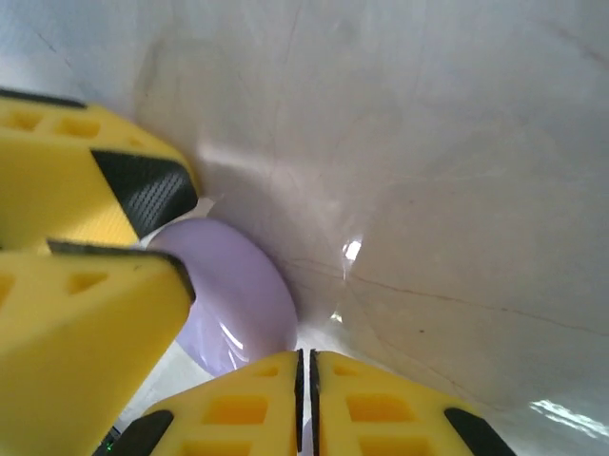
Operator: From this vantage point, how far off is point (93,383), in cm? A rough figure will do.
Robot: Approx. 6 centimeters.
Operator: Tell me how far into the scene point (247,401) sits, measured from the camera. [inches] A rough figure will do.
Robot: Approx. 3 inches.
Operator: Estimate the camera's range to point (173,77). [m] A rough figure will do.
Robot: Approx. 0.09 meters.
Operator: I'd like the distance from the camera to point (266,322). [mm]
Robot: Approx. 85 millimeters.
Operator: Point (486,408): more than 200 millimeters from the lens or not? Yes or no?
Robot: No.
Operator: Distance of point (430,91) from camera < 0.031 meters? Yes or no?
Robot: No.
